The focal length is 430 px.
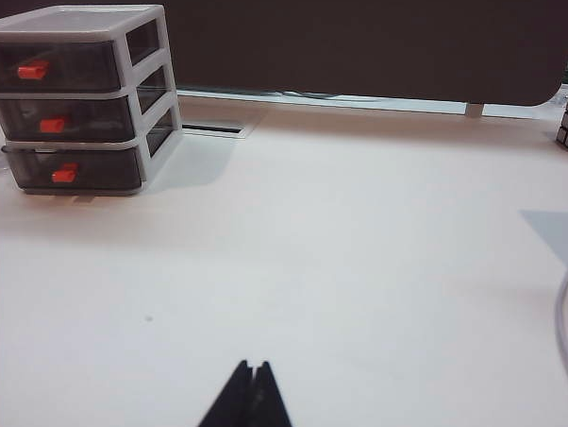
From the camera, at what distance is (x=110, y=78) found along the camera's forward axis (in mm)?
385

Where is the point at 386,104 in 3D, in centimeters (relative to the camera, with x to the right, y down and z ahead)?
(16.2, -17.3, 67.7)

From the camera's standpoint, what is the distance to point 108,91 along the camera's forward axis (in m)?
0.390

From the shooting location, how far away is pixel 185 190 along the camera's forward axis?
45.7 centimetres

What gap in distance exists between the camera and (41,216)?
1.366 ft

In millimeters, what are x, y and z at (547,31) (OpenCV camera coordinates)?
(340, -234, 544)

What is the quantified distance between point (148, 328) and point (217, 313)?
0.047m

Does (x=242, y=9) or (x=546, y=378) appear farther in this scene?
(x=242, y=9)

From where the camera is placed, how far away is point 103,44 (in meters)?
0.372

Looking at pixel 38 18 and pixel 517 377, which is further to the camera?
pixel 38 18

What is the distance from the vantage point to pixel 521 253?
1.183 ft

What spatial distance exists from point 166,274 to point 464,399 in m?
0.228

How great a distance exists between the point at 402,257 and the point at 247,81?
433 mm

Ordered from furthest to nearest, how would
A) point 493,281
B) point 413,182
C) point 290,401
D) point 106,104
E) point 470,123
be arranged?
point 470,123 > point 413,182 > point 106,104 > point 493,281 > point 290,401

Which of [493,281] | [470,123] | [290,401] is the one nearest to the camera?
[290,401]

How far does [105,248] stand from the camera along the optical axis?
0.372 m

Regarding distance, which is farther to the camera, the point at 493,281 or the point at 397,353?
the point at 493,281

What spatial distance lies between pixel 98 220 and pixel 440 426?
0.333 meters

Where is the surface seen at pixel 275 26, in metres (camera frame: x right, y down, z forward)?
(-0.013, -0.270, 0.623)

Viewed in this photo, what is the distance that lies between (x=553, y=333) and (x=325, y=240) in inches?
7.14

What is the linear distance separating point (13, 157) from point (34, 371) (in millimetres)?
253

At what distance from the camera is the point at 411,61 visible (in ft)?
1.977

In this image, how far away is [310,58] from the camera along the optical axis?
0.634 meters
